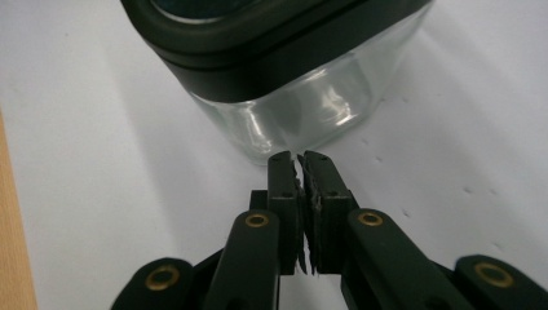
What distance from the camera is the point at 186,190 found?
133 mm

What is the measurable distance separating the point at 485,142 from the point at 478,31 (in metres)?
0.058

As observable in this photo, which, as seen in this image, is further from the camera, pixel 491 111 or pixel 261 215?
pixel 491 111

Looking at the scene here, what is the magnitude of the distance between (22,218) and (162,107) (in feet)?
0.285

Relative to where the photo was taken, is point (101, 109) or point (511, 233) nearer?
point (511, 233)

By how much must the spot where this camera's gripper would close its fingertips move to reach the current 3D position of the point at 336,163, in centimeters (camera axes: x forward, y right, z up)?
(1.5, 2.0, 0.5)

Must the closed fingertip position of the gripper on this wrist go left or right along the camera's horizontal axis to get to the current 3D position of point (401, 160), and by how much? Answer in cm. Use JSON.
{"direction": "right", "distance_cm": 4.8}

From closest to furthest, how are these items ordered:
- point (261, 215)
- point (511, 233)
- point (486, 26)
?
point (261, 215), point (511, 233), point (486, 26)

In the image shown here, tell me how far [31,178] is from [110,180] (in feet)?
0.143

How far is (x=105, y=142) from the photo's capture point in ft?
0.475

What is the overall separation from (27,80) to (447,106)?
0.226 m

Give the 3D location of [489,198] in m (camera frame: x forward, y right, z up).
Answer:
(0.116, 0.090, -0.018)

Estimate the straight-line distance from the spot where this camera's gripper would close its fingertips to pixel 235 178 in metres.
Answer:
0.033

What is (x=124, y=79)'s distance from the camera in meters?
0.154

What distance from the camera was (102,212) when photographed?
134 millimetres

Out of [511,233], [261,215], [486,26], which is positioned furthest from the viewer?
[486,26]

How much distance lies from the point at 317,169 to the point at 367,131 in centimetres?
5.5

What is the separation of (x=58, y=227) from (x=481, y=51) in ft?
0.724

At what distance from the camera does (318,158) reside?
96 mm

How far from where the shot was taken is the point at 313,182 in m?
0.083

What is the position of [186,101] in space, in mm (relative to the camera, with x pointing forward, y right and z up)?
(146, -45, 28)

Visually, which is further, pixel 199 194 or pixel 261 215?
pixel 199 194

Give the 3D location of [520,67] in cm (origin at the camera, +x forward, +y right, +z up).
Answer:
(12.9, 11.4, 4.1)

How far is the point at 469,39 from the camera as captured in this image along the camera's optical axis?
13.6cm

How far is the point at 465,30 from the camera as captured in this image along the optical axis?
13.8cm

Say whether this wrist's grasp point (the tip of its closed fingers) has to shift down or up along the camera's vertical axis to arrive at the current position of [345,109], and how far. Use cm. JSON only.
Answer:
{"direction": "up", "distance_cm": 3.0}

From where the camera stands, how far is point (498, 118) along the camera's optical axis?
0.408 feet
